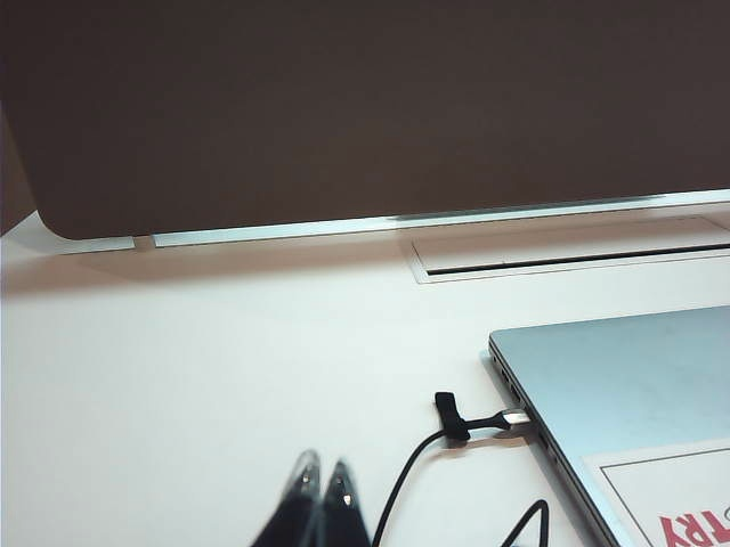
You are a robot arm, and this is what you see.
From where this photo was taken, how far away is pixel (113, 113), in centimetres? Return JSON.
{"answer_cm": 53.6}
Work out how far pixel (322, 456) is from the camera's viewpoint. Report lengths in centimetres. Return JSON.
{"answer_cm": 31.8}
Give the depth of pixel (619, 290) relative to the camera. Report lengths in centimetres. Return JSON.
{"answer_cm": 49.4}
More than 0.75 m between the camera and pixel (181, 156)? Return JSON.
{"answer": false}
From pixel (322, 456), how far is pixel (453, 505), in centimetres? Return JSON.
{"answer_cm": 8.4}
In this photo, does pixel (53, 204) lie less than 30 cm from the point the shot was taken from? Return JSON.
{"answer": false}
